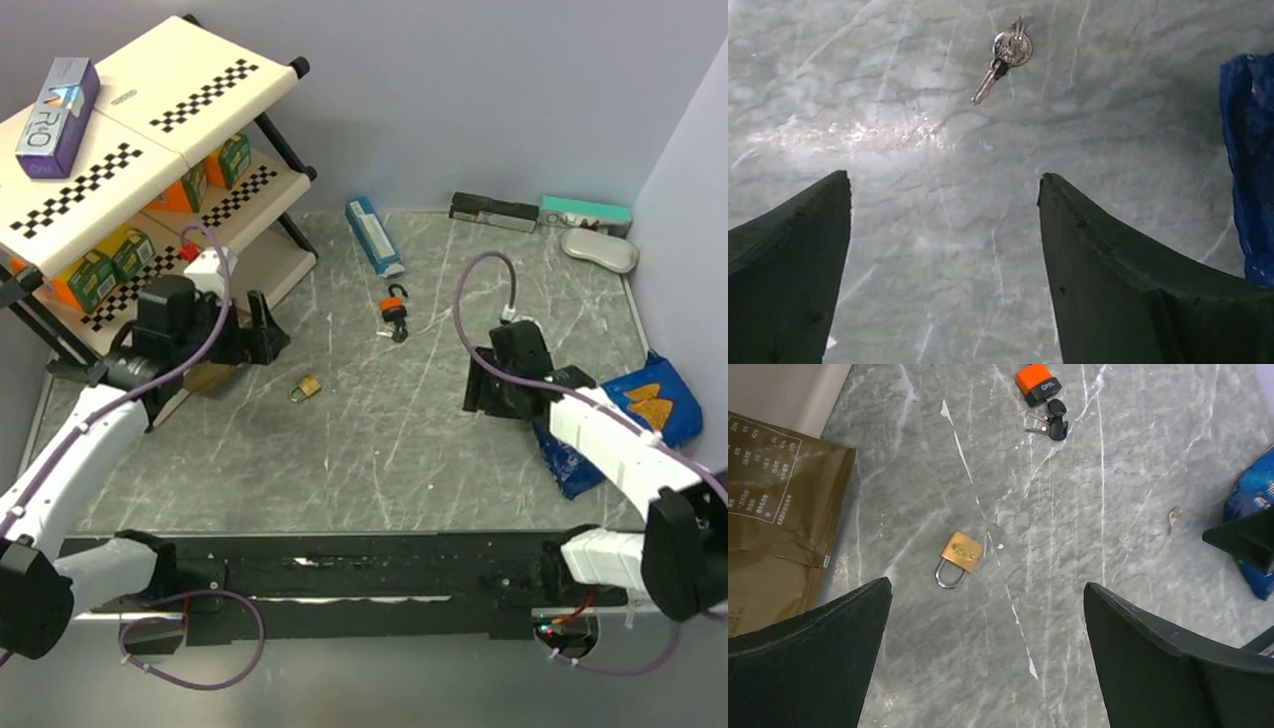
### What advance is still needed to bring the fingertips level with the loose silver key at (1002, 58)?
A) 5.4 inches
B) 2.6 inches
B

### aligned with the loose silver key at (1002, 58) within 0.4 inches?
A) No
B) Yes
A

